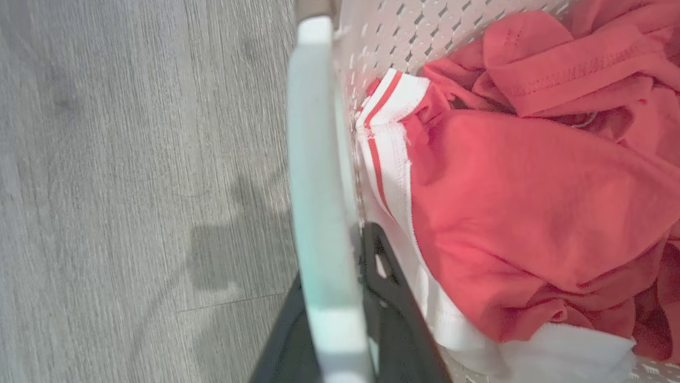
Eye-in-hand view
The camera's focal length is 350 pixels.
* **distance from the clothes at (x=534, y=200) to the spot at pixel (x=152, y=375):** 277 millimetres
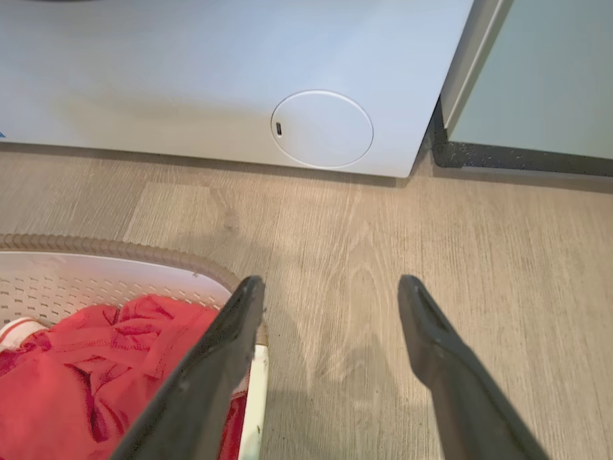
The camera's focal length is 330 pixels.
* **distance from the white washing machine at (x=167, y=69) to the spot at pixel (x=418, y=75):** 230 millimetres
